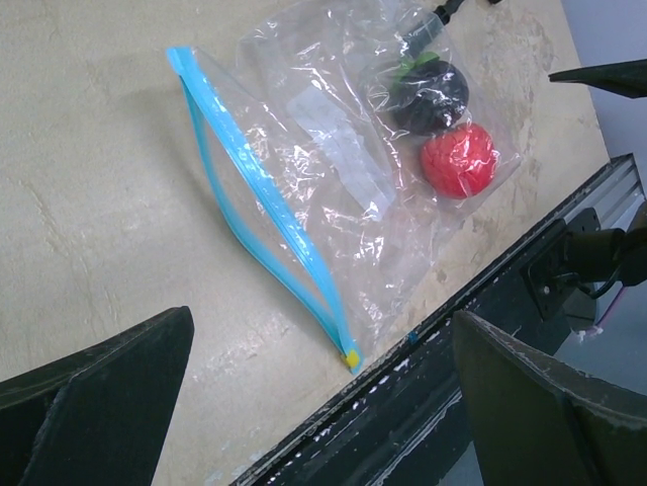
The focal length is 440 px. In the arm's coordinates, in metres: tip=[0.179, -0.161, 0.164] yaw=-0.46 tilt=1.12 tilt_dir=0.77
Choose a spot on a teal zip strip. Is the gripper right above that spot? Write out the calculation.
Teal zip strip: pixel (206, 108)
Where the gripper would land: (186, 316)
Error right in the picture: about -0.013 m (as if seen from straight overhead; perspective puts the point's pixel right of the landing spot)
Error up in the picture: about 0.114 m
Picture right, in the arm's axes = (cos(yaw), sin(yaw)) = (cos(-0.46), sin(-0.46)) = (0.896, -0.444)
Picture up, in the arm's axes = (-sin(yaw), cos(yaw)) = (0.444, 0.896)
Move = error right * picture right + error up * picture up = -0.013 * (0.896, -0.444) + 0.114 * (0.444, 0.896) = (0.039, 0.108) m
Target = tip + move = (0.179, -0.161) + (0.039, 0.108) = (0.218, -0.053) m
Length of the move = sqrt(0.039^2 + 0.108^2) = 0.115 m
Lined up (within 0.02 m)? 0.115 >= 0.02, so no
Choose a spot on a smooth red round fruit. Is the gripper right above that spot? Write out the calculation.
Smooth red round fruit: pixel (457, 154)
Where the gripper would land: (186, 316)
Error right in the picture: about 0.206 m
Error up in the picture: about 0.141 m
Picture right, in the arm's axes = (cos(yaw), sin(yaw)) = (cos(-0.46), sin(-0.46)) = (0.896, -0.444)
Picture up, in the arm's axes = (-sin(yaw), cos(yaw)) = (0.444, 0.896)
Move = error right * picture right + error up * picture up = 0.206 * (0.896, -0.444) + 0.141 * (0.444, 0.896) = (0.247, 0.035) m
Target = tip + move = (0.179, -0.161) + (0.247, 0.035) = (0.426, -0.126) m
Length of the move = sqrt(0.247^2 + 0.035^2) = 0.249 m
Lined up (within 0.02 m)? 0.249 >= 0.02, so no
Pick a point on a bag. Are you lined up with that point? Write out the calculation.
Bag: pixel (350, 118)
Where the gripper would land: (186, 316)
Error right in the picture: about 0.124 m
Error up in the picture: about 0.167 m
Picture right, in the arm's axes = (cos(yaw), sin(yaw)) = (cos(-0.46), sin(-0.46)) = (0.896, -0.444)
Picture up, in the arm's axes = (-sin(yaw), cos(yaw)) = (0.444, 0.896)
Move = error right * picture right + error up * picture up = 0.124 * (0.896, -0.444) + 0.167 * (0.444, 0.896) = (0.185, 0.095) m
Target = tip + move = (0.179, -0.161) + (0.185, 0.095) = (0.364, -0.066) m
Length of the move = sqrt(0.185^2 + 0.095^2) = 0.208 m
Lined up (within 0.02 m)? 0.208 >= 0.02, so no
